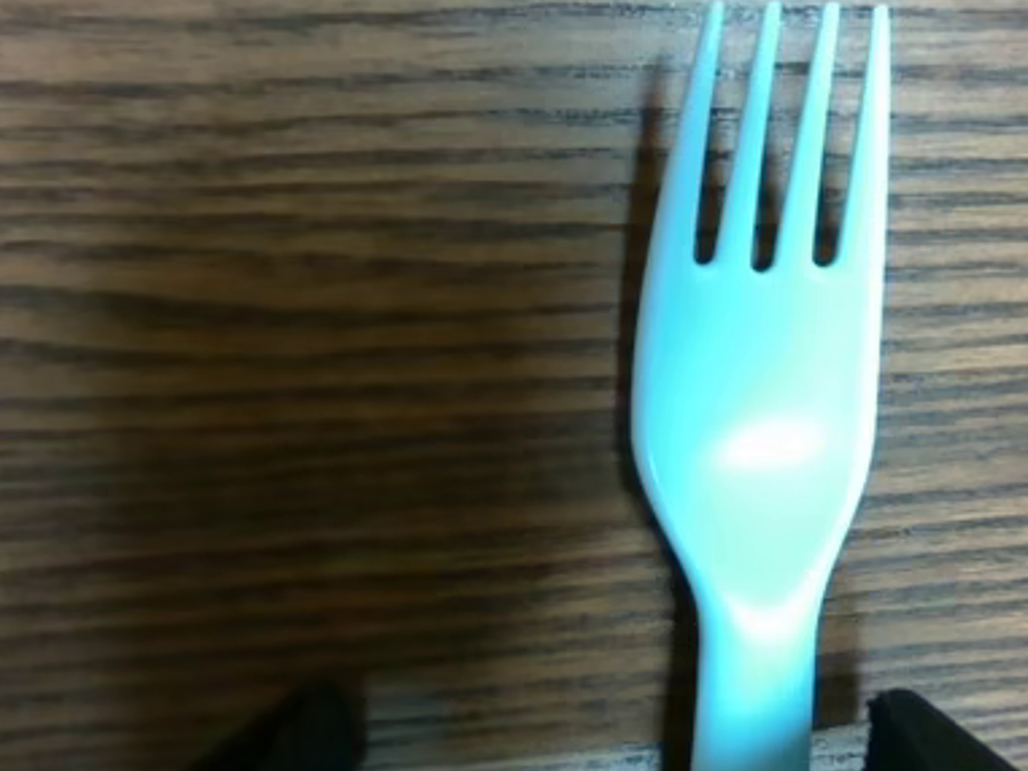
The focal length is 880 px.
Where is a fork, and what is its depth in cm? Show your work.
Position in the image: (756, 341)
Edge pixels: (635, 441), (869, 453)
Span in the image = √((869 - 635)² + (453 - 441)²) = 234 px
True span ≈ 2.4 cm
Depth = focal length · true span / span in the image = 880 · 2.4 / 234 = 9.0 cm
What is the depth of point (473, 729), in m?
0.098
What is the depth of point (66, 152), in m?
0.083
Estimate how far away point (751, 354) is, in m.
0.086
